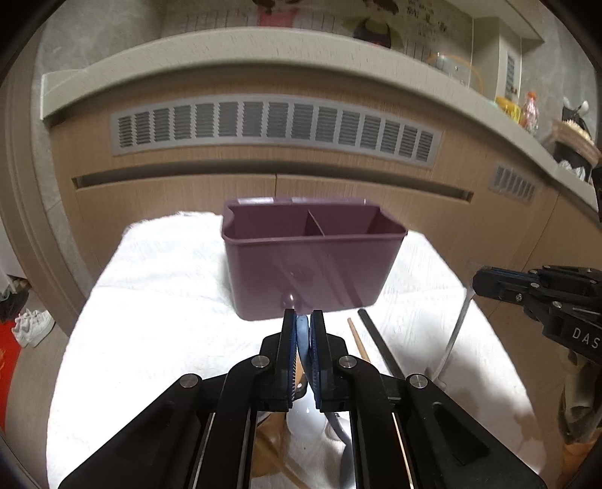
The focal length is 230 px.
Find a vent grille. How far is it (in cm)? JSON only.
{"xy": [275, 128], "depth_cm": 31.5}
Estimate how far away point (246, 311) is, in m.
0.238
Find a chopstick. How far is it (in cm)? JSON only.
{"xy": [358, 339], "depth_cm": 24.4}
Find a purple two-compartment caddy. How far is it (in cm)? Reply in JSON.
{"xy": [312, 263], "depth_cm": 21.6}
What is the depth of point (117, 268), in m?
0.273
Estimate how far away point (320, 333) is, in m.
0.098
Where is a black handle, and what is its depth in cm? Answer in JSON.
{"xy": [380, 346], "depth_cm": 23.7}
